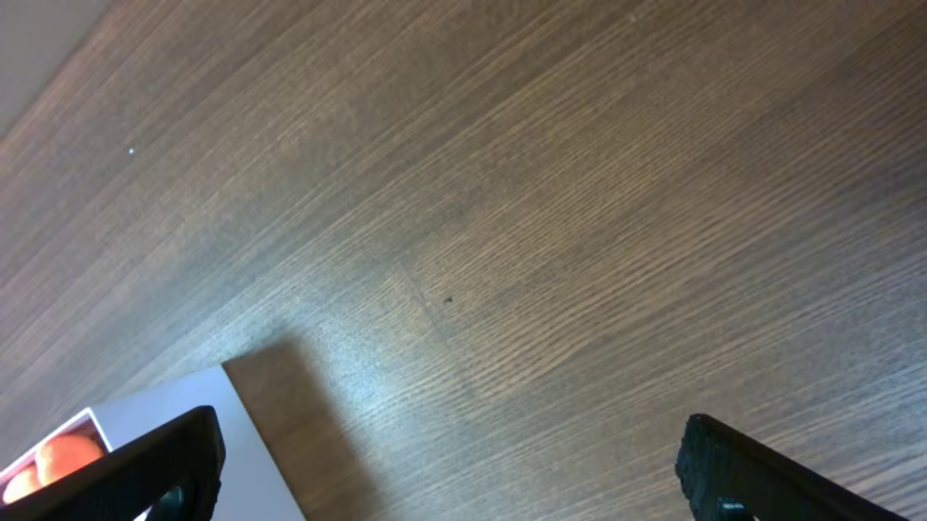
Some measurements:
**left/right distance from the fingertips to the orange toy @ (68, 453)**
Left: 22.4 cm

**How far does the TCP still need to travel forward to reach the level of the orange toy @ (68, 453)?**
About 12.2 cm

